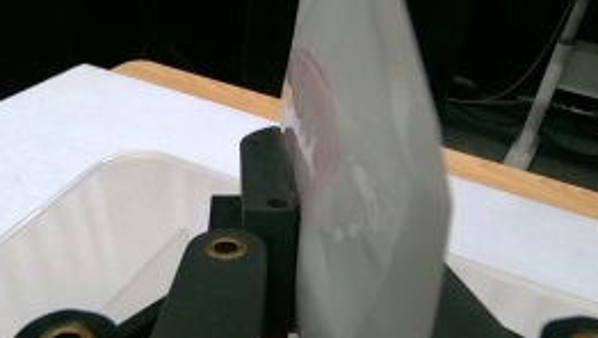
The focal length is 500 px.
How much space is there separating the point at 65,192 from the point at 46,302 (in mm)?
46

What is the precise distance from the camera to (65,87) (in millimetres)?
461

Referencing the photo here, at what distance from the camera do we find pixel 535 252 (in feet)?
1.079

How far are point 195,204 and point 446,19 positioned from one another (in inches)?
56.87

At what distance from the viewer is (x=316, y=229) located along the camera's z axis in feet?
0.250

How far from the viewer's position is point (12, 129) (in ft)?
1.302

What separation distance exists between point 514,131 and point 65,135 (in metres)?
1.657

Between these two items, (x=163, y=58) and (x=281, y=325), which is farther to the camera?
(x=163, y=58)

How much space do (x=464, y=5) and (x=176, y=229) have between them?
142.0cm

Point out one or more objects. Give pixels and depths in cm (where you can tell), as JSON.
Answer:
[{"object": "packet", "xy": [368, 188]}, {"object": "container", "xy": [65, 245], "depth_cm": 20.0}]

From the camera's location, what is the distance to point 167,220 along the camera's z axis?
9.16 inches

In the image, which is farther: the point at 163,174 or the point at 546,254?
the point at 546,254

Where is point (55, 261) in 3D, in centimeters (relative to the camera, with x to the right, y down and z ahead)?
(-10.1, 3.9, 19.6)

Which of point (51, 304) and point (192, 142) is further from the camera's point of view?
point (192, 142)

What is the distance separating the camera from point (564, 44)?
1.393m

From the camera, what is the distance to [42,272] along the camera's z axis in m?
0.191

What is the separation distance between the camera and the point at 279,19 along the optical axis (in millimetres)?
1347

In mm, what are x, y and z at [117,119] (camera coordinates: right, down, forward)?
(-159, -43, 419)
